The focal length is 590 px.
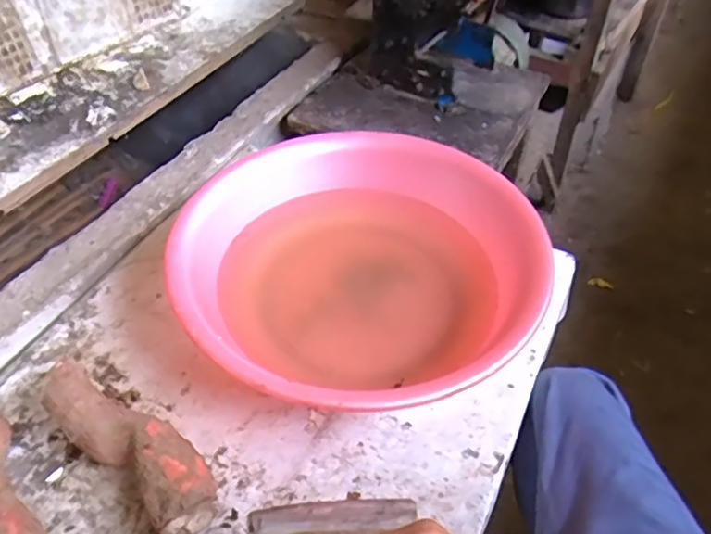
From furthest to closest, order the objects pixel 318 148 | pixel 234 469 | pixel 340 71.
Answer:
1. pixel 340 71
2. pixel 318 148
3. pixel 234 469

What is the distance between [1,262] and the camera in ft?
5.115

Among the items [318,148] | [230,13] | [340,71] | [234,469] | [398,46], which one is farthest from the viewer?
[230,13]

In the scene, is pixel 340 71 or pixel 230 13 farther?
pixel 230 13

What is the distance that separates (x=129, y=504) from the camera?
1.872ft

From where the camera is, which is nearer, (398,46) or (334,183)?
(334,183)

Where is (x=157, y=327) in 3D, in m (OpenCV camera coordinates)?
(-0.238, 0.073, 0.714)

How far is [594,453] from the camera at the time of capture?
605mm

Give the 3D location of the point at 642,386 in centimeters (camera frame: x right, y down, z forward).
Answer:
(64.3, 26.6, 132.4)

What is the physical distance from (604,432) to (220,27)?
100.1 cm

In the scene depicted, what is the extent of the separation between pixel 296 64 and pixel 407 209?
49.4 cm

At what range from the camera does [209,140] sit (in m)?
0.963

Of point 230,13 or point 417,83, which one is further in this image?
point 230,13

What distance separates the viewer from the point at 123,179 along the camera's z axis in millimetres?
1856

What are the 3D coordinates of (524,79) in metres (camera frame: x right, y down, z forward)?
(0.305, -0.339, 1.070)

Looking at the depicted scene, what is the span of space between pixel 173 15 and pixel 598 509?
1136 mm

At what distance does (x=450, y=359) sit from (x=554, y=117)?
3.204 ft

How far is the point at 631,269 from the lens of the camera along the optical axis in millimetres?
1632

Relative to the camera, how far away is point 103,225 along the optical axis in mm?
827

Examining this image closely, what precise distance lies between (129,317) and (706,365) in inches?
49.97

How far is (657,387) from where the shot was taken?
131.9 centimetres

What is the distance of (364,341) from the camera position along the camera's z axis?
26.88 inches

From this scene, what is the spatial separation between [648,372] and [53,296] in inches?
48.08
